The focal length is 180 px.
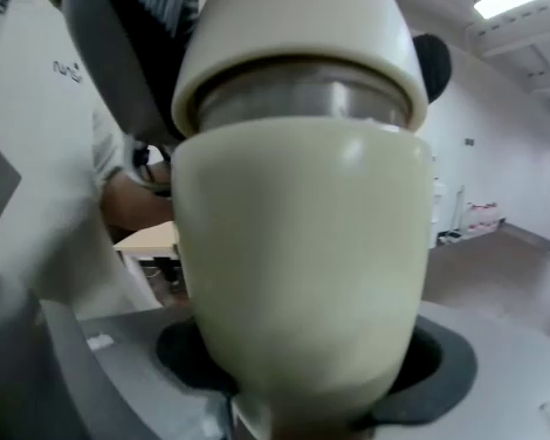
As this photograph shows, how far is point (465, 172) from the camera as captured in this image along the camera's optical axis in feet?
4.440

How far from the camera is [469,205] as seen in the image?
146.4 centimetres

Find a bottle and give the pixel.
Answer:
[300, 241]

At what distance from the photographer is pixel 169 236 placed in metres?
0.930

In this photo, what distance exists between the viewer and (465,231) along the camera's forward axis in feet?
5.101

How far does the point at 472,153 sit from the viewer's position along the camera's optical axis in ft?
4.124

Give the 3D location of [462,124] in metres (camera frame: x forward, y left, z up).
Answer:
(1.161, -2.115, 1.103)

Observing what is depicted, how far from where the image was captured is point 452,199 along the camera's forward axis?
1.490 meters

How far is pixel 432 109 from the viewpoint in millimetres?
1179

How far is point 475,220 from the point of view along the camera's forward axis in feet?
4.764

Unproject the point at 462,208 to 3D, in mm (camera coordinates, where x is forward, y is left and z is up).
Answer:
(1511, -2402, 108)
